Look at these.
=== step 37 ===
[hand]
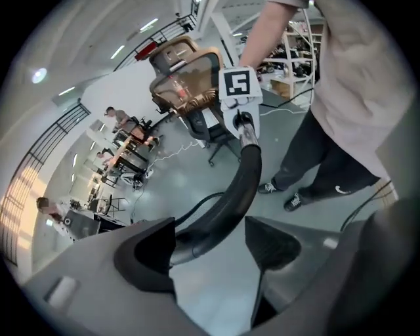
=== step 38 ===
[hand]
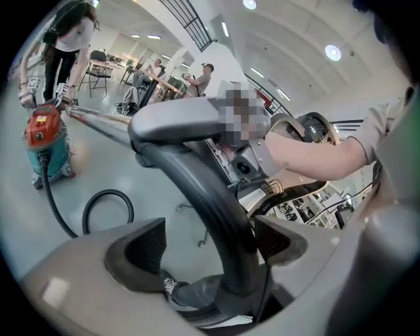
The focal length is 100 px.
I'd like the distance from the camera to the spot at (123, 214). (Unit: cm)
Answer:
50.9
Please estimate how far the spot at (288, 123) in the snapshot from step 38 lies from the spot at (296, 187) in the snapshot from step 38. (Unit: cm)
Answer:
36.7
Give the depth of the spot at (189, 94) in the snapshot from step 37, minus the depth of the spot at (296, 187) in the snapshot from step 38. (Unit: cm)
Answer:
11.4
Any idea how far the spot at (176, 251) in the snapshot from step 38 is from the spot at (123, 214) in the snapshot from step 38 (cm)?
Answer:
45.9
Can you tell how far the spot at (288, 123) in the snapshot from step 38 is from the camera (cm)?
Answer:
38.7
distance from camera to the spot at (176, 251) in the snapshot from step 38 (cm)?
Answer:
57.7
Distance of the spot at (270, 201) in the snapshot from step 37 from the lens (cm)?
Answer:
77.4
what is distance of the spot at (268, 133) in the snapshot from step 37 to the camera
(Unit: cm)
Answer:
112.7
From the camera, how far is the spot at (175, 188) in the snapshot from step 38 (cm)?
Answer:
99.9
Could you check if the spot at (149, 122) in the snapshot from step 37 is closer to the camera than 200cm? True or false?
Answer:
false
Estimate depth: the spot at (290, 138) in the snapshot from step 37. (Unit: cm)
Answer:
96.2
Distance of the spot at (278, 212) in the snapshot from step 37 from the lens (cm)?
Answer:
70.2
